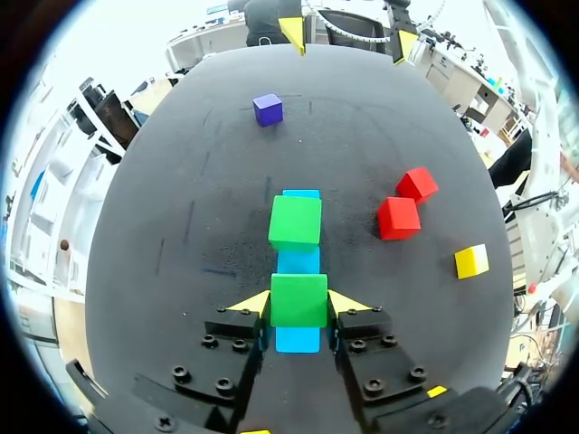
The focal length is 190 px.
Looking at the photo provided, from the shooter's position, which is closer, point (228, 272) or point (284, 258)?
point (284, 258)

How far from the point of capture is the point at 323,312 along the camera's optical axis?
3.72 inches

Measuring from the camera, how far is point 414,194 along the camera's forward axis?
16.5 cm

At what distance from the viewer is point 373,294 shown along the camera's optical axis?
152 millimetres

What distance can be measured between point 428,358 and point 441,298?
0.216 ft

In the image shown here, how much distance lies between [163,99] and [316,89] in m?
0.354

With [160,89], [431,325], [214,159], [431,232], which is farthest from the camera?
[160,89]

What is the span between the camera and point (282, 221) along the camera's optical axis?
0.375ft

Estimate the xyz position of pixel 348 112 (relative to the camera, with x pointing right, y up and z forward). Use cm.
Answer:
(7.5, 16.1, 24.2)

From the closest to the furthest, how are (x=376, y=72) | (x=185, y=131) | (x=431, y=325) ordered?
(x=431, y=325) → (x=185, y=131) → (x=376, y=72)

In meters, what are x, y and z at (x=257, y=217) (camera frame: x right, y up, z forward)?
(-0.039, 0.004, 0.180)

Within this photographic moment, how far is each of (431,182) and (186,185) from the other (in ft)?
0.899

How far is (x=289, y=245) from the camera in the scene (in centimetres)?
11.8

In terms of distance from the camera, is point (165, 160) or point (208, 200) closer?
point (208, 200)

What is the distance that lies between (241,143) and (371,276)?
21.1 cm

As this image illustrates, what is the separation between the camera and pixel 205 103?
0.264 meters

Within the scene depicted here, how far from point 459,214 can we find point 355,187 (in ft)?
0.488

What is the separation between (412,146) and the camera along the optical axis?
220 millimetres

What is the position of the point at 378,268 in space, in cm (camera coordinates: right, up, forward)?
(7.4, -4.3, 16.0)

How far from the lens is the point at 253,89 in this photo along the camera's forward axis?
0.273 m

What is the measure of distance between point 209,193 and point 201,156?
0.063 meters

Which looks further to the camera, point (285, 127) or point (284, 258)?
point (285, 127)

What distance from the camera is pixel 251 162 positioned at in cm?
20.6
